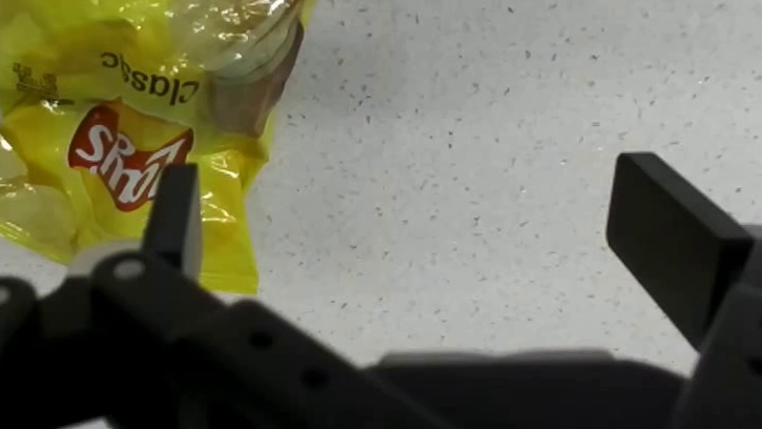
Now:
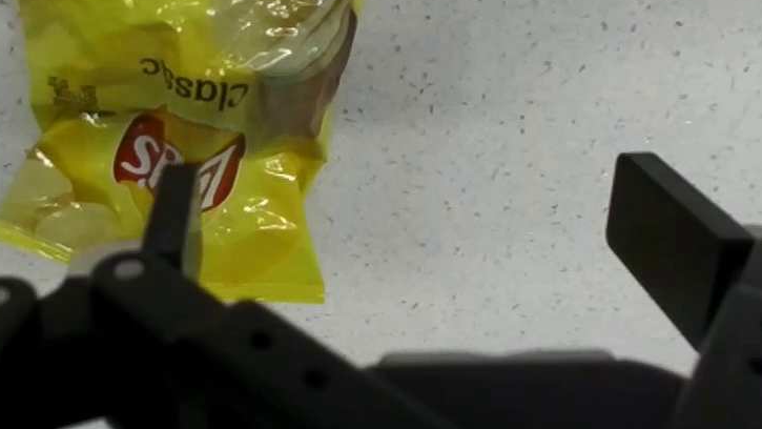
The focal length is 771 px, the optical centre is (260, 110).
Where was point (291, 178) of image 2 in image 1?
[234, 174]
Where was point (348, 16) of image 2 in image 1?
[295, 27]
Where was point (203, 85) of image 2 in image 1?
[157, 80]
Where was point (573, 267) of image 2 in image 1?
[492, 277]
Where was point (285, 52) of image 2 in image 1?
[235, 55]
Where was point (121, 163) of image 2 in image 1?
[75, 150]
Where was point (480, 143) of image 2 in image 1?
[412, 155]
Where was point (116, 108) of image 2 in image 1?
[74, 98]
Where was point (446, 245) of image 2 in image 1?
[376, 249]
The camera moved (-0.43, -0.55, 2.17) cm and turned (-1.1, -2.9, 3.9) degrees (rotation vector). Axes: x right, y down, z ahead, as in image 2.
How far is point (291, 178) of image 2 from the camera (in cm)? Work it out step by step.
Same point in image 1: (234, 174)
Lens distortion: small
With the camera's turn undone = (234, 174) rotated by (1.1, 2.9, -3.9) degrees = (277, 159)
Disparity in y = 159 - 178 = -19 px
Pixels from centre = 159 - 110 = 49 px
Depth = (focal length * move down - pixels from centre * move ahead) / disparity = (771 * (-0.55) - 49 * 2.17) / (-19) = (-424.05 - 106.33) / (-19) = -530.38 / (-19) = 27.9 cm
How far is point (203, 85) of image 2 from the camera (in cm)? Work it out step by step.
Same point in image 1: (157, 80)
Lens distortion: small
With the camera's turn undone = (157, 80) rotated by (1.1, 2.9, -3.9) degrees = (194, 71)
Disparity in y = 71 - 85 = -14 px
Pixels from centre = 71 - 110 = -39 px
Depth = (focal length * move down - pixels from centre * move ahead) / disparity = (771 * (-0.55) - (-39) * 2.17) / (-14) = (-424.05 - (-84.63)) / (-14) = -339.42 / (-14) = 24.2 cm
